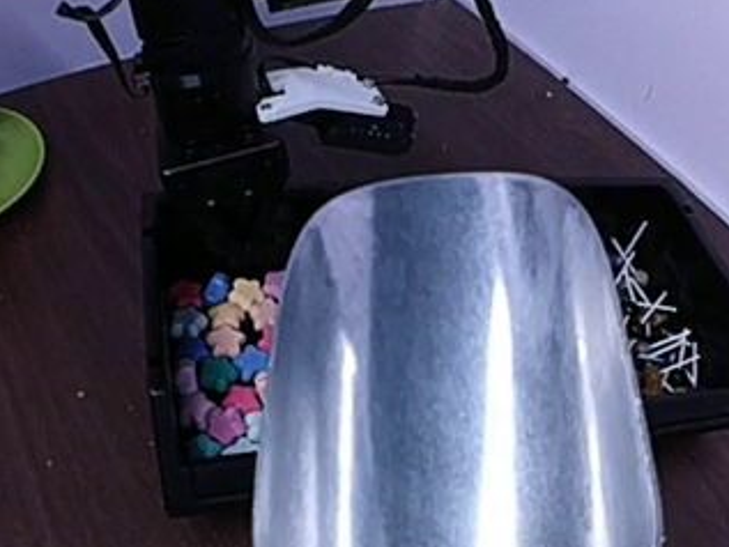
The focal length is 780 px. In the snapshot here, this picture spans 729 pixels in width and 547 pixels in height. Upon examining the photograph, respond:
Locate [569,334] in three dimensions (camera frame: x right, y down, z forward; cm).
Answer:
(3.3, 1.0, 12.2)

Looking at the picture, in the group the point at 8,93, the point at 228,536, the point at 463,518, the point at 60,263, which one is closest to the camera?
the point at 463,518

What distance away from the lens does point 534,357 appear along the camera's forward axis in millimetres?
121

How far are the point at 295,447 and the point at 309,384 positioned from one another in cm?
1.1

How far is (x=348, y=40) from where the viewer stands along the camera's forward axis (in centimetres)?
75.2

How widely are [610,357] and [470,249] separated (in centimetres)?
3.3

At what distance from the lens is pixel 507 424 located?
115 millimetres

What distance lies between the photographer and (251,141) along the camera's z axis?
1.306 ft

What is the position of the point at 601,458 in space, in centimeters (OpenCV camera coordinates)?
(3.4, 2.7, 10.6)

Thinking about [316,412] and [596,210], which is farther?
[596,210]

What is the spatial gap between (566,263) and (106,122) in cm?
55.7

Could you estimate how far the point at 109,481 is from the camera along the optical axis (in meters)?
0.40

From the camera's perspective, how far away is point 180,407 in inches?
16.21

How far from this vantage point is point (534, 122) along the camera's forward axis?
2.291 ft

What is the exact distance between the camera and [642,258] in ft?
1.71

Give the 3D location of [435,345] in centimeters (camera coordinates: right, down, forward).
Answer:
(1.1, 1.2, 12.5)

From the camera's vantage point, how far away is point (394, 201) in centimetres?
14.3

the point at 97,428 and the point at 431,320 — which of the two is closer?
the point at 431,320

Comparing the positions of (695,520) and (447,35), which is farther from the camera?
(447,35)

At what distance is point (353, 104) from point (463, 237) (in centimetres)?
29.7

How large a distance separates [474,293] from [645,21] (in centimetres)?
65.1

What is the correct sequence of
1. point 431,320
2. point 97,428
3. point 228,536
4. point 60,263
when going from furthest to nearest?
point 60,263
point 97,428
point 228,536
point 431,320

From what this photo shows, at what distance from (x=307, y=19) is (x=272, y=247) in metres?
0.39
